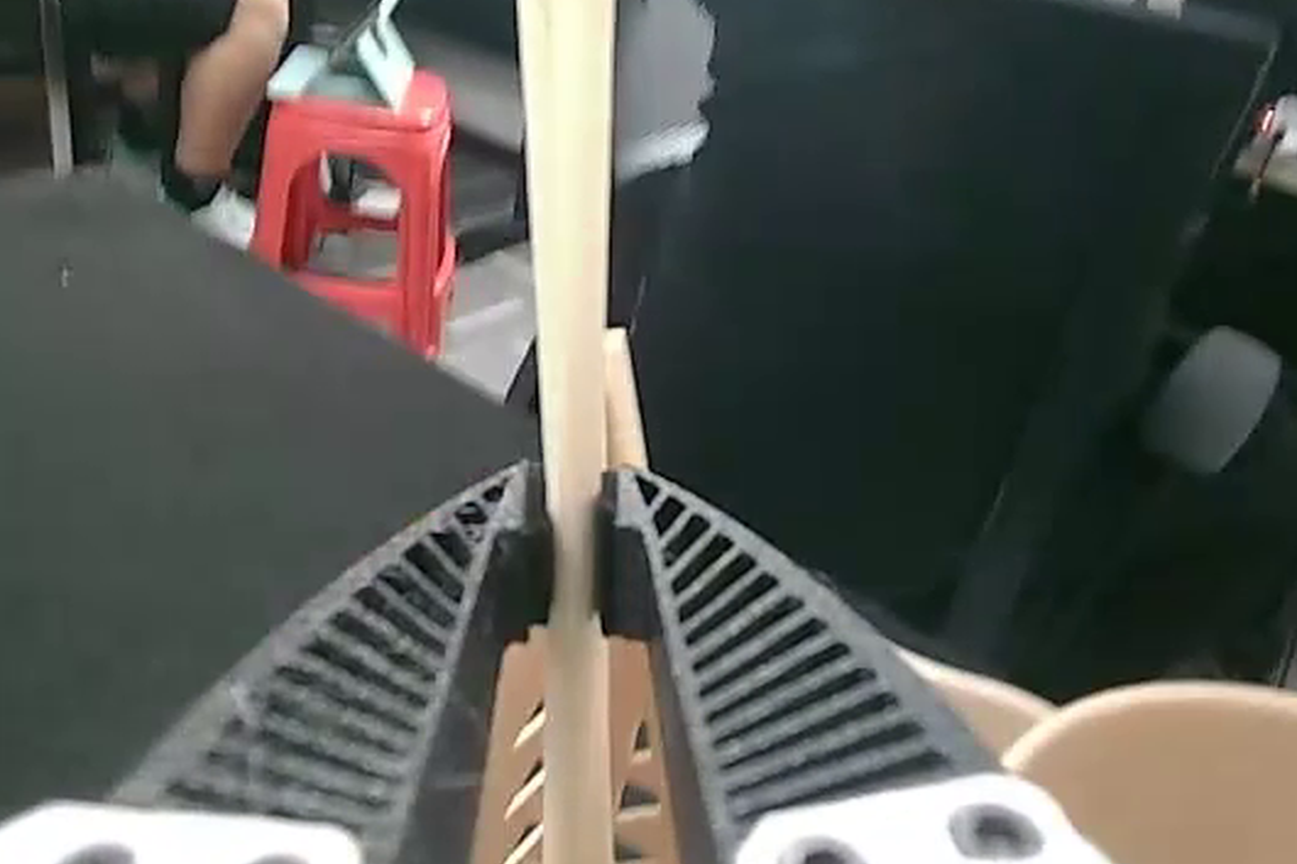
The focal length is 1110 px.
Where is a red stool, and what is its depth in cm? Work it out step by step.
Position in the image: (402, 143)
Edge pixels: (258, 212), (446, 212)
Span in pixels = 446 − 258 = 188 px
Actual span ≈ 21.1 cm
Depth = focal length × actual span / span in pixels = 1110 × 21.1 / 188 = 124.6 cm
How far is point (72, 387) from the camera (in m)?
0.420
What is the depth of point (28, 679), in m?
0.307
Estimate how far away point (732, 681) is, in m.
0.094
